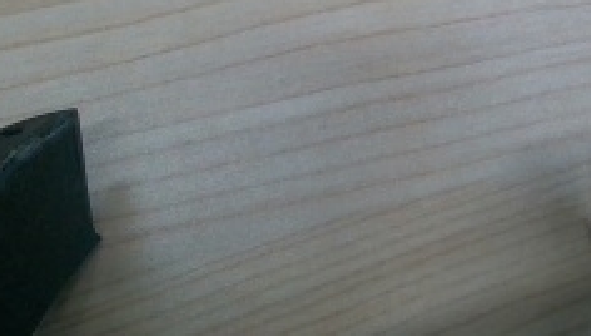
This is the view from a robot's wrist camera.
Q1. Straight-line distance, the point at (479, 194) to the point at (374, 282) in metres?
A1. 0.026

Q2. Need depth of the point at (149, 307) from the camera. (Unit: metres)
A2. 0.095

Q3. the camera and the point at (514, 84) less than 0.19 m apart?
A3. yes

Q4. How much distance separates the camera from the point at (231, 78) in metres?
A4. 0.109

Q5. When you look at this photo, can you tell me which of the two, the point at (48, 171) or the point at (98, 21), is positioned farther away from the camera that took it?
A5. point at (98, 21)

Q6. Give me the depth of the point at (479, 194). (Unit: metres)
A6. 0.102

